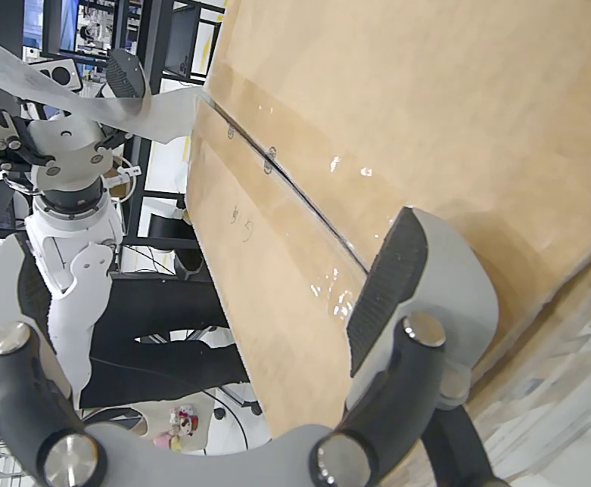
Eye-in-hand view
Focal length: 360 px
distance camera to the spot at pixel 17,333 (cm) = 7
depth of the spot at pixel 563,455 (cm) = 24
the spot at pixel 565,35 camera depth (cm) = 8
measured distance the spot at pixel 238,294 to the spot at pixel 489,293 (cm) = 17
the spot at pixel 404,60 distance from lens (cm) = 12
nearer the camera, the spot at pixel 238,294 or the spot at pixel 284,398 = spot at pixel 284,398
